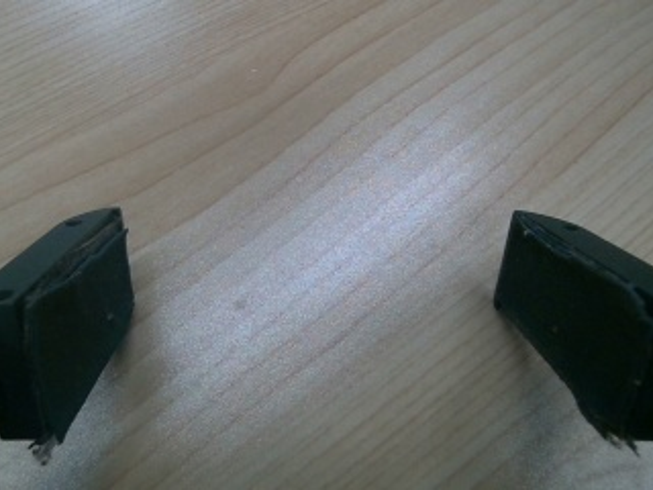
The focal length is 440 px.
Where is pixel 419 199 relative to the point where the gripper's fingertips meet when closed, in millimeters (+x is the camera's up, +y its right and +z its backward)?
(14, 24, -4)

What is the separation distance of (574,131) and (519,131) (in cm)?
1.6

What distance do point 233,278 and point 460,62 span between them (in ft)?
0.310

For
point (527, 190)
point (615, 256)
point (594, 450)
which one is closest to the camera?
point (615, 256)

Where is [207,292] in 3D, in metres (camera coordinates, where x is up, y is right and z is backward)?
(-0.011, -0.028, -0.100)

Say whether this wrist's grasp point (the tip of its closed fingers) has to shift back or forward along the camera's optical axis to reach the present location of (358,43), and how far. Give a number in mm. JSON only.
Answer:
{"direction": "forward", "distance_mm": 24}

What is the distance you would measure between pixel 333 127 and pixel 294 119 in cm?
1.1

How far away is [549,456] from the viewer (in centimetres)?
9.4

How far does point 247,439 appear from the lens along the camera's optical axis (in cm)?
8.9

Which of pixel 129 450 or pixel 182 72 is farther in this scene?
pixel 182 72

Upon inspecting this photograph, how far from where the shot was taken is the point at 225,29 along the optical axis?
0.134 m

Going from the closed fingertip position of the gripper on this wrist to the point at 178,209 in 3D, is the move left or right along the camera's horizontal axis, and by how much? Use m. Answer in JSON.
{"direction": "left", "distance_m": 0.036}

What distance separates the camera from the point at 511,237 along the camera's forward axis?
0.091 metres

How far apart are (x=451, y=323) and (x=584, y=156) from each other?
6.3 centimetres

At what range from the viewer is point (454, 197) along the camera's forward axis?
0.385 feet

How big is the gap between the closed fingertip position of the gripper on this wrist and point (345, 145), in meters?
0.030

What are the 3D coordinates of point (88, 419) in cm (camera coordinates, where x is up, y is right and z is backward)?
(-3.6, -4.9, -8.7)

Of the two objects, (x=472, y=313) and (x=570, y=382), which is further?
(x=472, y=313)

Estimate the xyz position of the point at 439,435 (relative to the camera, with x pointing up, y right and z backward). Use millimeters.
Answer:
(-39, 23, -93)

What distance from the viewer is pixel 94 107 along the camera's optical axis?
0.386 feet

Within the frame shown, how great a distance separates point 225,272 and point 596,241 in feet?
0.242

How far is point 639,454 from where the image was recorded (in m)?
0.093

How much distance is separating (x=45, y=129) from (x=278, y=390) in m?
0.093

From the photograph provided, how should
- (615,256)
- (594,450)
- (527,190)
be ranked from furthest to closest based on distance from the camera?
(527,190), (594,450), (615,256)

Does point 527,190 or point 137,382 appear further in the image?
point 527,190

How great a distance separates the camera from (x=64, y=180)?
10.8 centimetres

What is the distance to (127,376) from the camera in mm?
91
